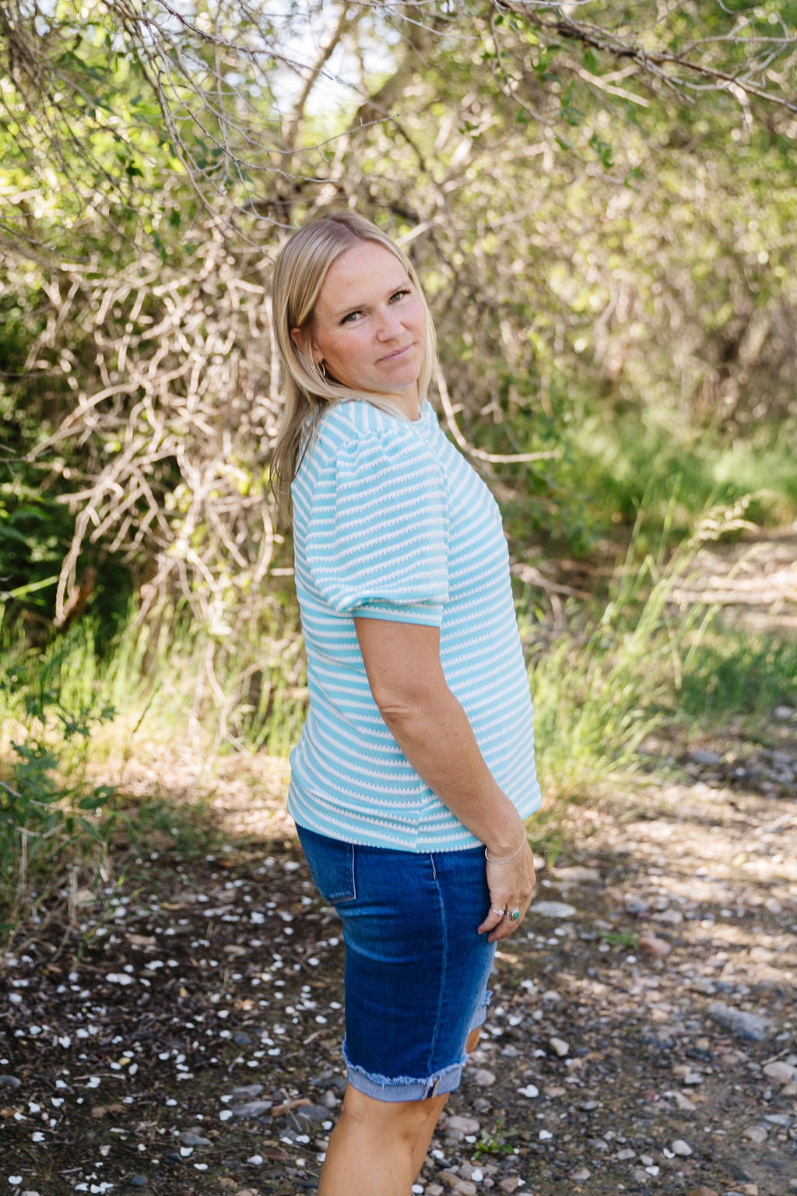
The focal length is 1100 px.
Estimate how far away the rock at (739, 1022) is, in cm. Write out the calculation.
Endpoints: (706, 1010), (768, 1032)
Physical size ≈ 18.0 cm
Apparent size = √((768 - 706)² + (1032 - 1010)²) = 66 px
Depth = focal length × physical size / apparent size = 1100 × 18.0 / 66 = 300.0 cm
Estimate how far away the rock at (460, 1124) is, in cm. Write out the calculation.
Endpoints: (441, 1121), (479, 1130)
Physical size ≈ 9.1 cm
Apparent size = √((479 - 441)² + (1130 - 1121)²) = 39 px
Depth = focal length × physical size / apparent size = 1100 × 9.1 / 39 = 256.7 cm
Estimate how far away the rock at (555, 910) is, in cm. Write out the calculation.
Endpoints: (530, 908), (575, 910)
Physical size ≈ 14.5 cm
Apparent size = √((575 - 530)² + (910 - 908)²) = 45 px
Depth = focal length × physical size / apparent size = 1100 × 14.5 / 45 = 354.4 cm
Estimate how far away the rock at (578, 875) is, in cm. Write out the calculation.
Endpoints: (551, 874), (599, 874)
Physical size ≈ 16.5 cm
Apparent size = 599 - 551 = 48 px
Depth = focal length × physical size / apparent size = 1100 × 16.5 / 48 = 378.1 cm
